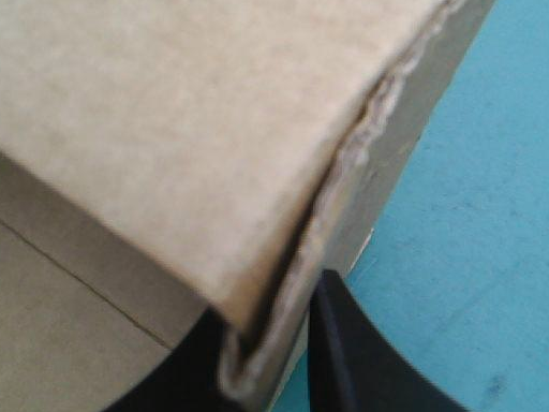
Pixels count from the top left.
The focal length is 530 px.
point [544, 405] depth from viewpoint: 23.4cm
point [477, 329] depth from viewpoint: 24.3cm
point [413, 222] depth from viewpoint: 25.6cm
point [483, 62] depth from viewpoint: 26.9cm
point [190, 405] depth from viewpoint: 7.1cm
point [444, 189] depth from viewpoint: 25.7cm
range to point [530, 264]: 24.7cm
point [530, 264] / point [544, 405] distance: 5.9cm
